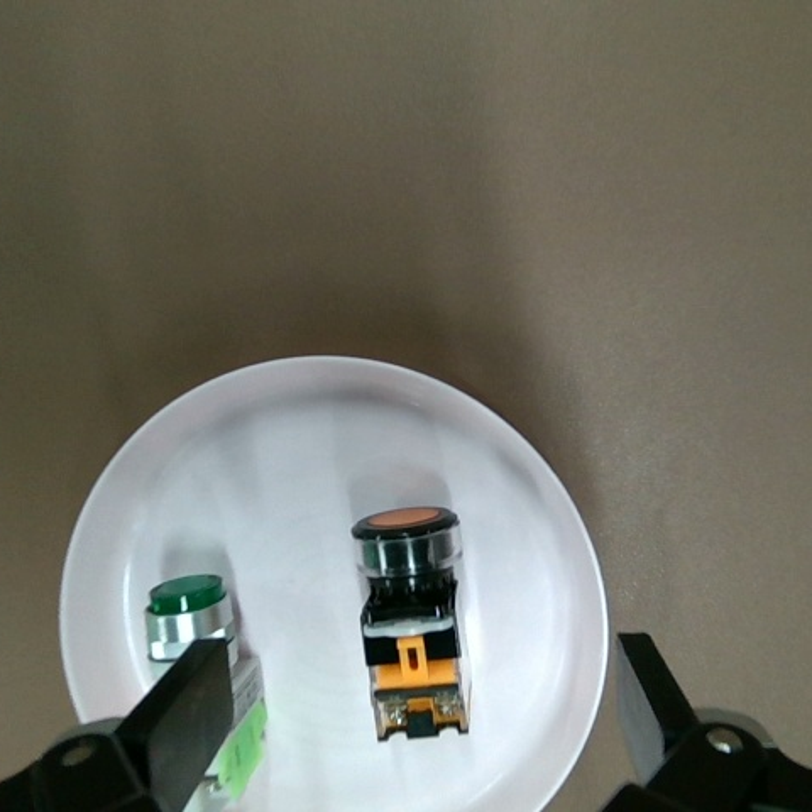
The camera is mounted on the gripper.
### How far ahead, along the approach direction, is the plate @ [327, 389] from the gripper fingers?
About 0.066m

### what in-plane offset gets the end effector aligned with the plate in the wrist cam view
0.036m left; 0.059m up

### gripper pushed 0.05m where it points... still short of the orange switch? True or false?
False

### distance left right from fingers to the orange switch?
0.005m left

